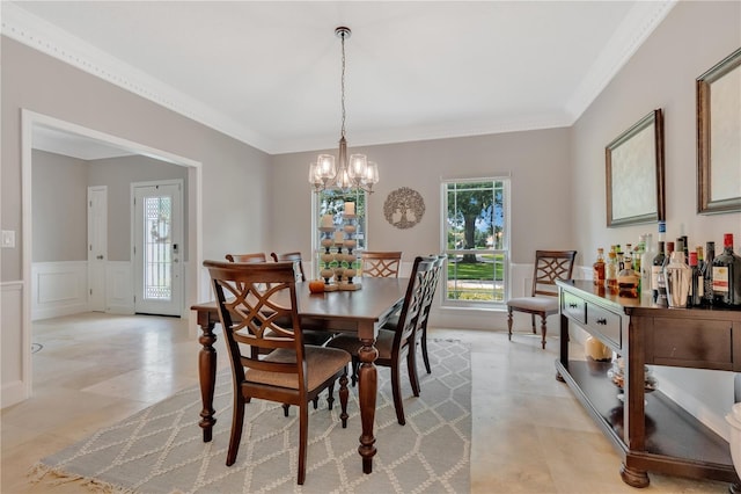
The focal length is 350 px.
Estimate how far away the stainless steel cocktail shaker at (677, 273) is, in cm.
153.2
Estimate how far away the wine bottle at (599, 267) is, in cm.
239.6
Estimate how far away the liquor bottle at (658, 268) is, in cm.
178.9
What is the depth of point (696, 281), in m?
1.544
